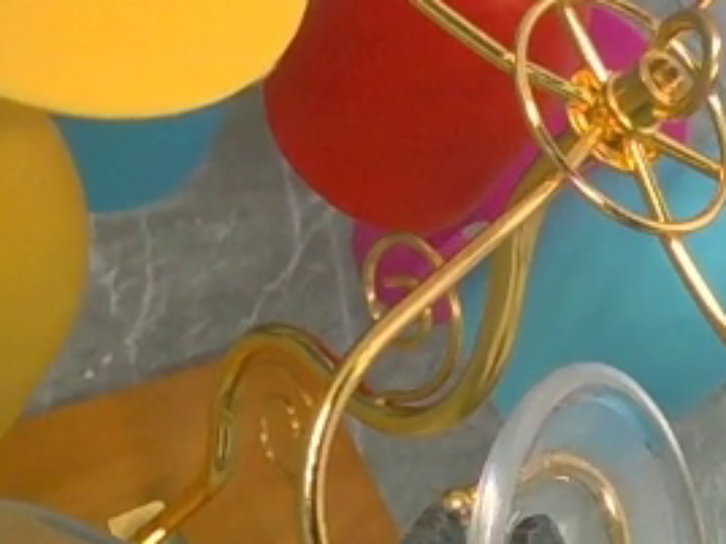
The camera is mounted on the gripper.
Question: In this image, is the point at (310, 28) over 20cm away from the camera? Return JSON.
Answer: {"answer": true}

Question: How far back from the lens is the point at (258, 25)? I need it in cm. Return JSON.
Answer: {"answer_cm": 16.5}

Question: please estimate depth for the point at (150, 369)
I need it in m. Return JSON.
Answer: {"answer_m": 0.521}

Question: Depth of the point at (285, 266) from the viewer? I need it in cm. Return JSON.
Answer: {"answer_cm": 58.2}

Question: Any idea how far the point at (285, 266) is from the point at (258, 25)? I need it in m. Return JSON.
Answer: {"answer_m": 0.419}

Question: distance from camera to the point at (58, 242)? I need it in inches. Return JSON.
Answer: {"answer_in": 9.3}

